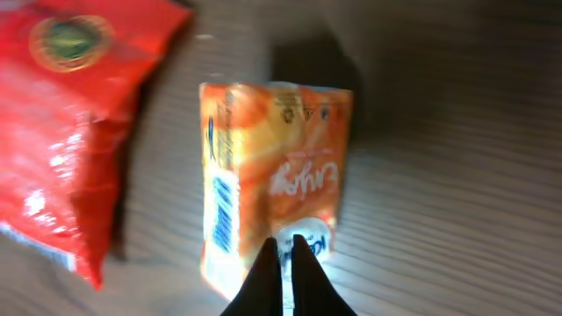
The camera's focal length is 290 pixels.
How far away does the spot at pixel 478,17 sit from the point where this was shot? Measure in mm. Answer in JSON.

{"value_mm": 106}

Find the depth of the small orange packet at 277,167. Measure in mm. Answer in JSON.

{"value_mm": 93}

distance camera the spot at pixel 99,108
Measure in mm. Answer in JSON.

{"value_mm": 118}

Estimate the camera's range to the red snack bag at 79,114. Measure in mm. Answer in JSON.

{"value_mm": 118}

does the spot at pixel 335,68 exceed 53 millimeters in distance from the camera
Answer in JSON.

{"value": true}

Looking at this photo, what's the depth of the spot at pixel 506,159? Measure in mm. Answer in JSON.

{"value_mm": 114}

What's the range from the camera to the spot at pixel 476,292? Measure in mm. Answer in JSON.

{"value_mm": 129}

